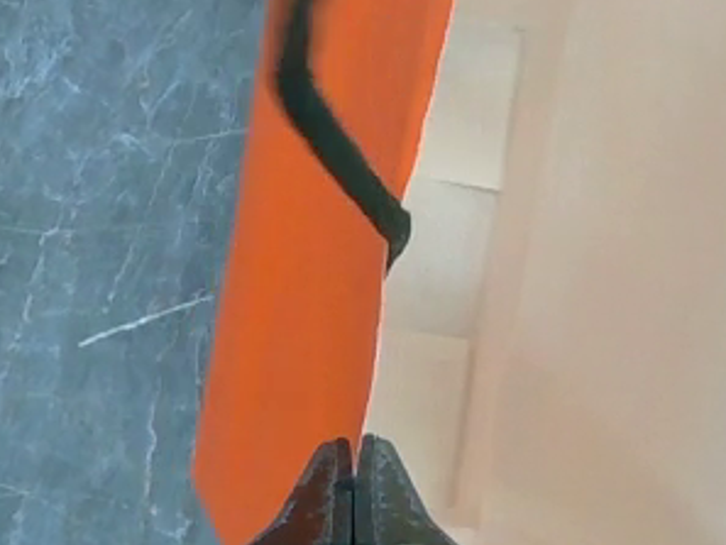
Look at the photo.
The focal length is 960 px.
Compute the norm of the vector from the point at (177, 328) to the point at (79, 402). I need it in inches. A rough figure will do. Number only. 2
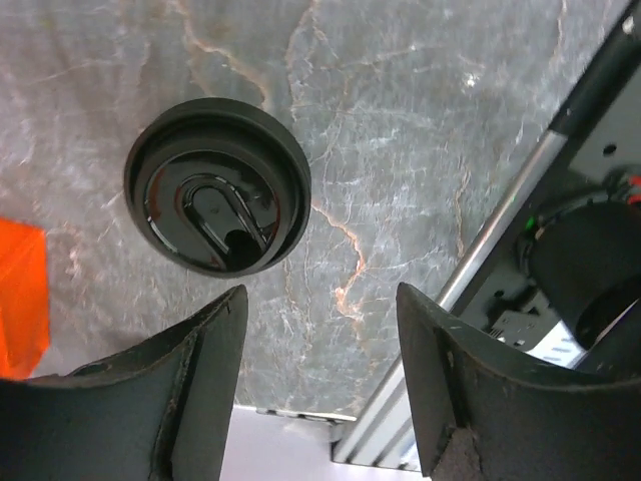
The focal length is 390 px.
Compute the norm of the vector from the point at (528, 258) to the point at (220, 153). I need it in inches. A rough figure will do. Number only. 7
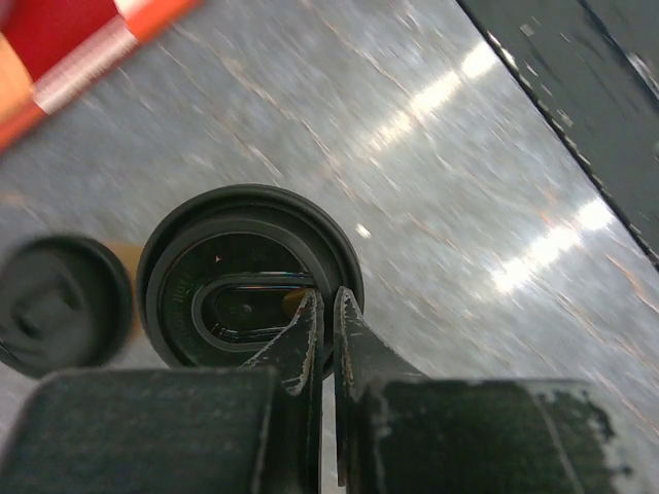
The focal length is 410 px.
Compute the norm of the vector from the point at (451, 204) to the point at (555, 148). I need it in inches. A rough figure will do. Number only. 3
